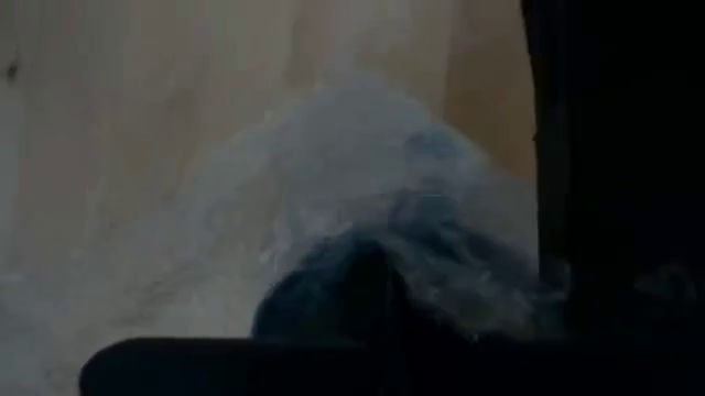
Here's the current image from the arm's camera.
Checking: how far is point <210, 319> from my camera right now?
It's 18.2 cm away.
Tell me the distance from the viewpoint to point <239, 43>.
Close to 19.1 cm.
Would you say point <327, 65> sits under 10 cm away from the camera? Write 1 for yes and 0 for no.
0
